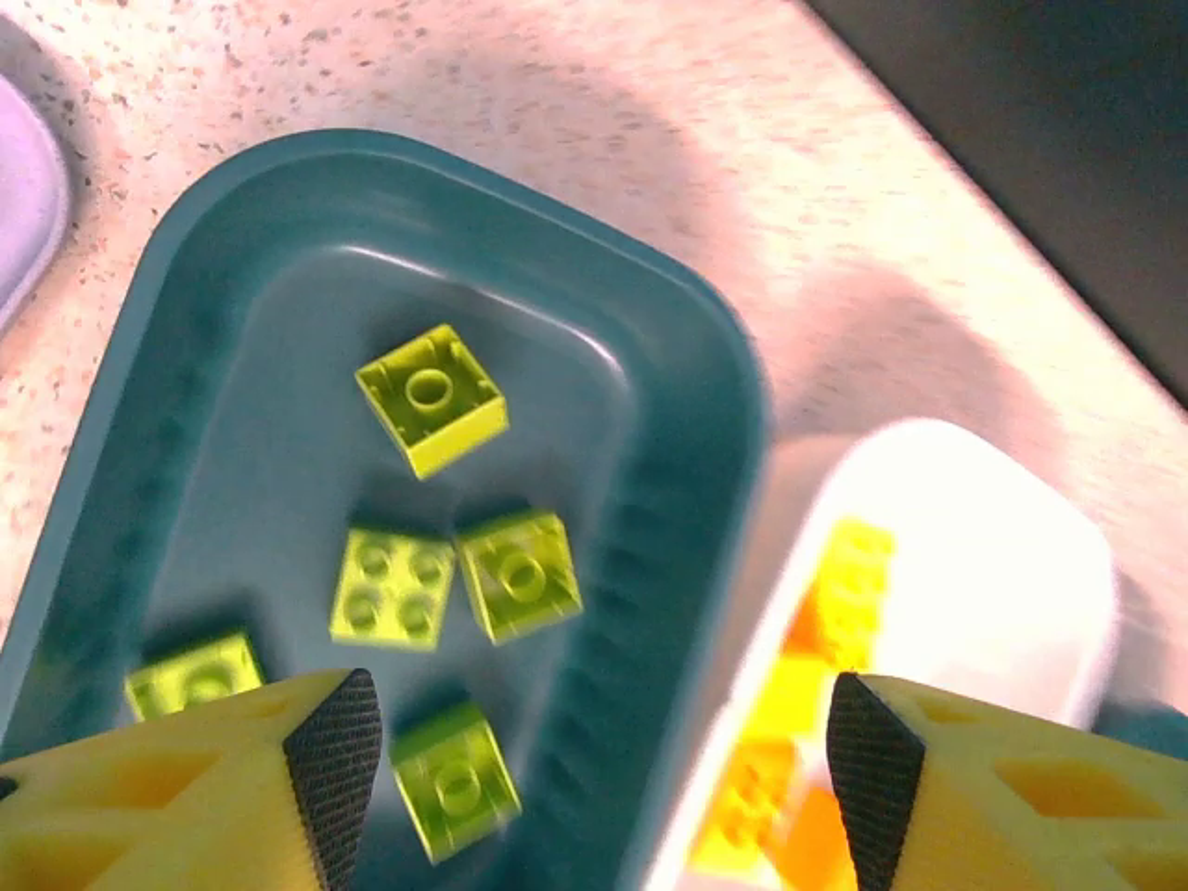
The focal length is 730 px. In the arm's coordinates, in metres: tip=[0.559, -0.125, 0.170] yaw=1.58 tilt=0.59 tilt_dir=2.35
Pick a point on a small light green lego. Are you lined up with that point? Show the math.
Small light green lego: at (435, 400)
Going straight down, the gripper lands at: (399, 518)
Offset right in the image ≈ 0.008 m
Offset up in the image ≈ 0.038 m
Image right, in the arm's axes = (cos(yaw), sin(yaw)) = (cos(1.58), sin(1.58)) = (-0.009, 1.000)
Image up, in the arm's axes = (-sin(yaw), cos(yaw)) = (-1.000, -0.009)
Move = offset right × image right + offset up × image up = 0.008 × (-0.009, 1.000) + 0.038 × (-1.000, -0.009) = (-0.038, 0.008) m
Target = tip + move = (0.559, -0.125) + (-0.038, 0.008) = (0.521, -0.117) m
Length of the move = √((-0.038)² + 0.008²) = 0.039 m
Lined up (within 0.02 m)? 0.039 ≥ 0.02, so no
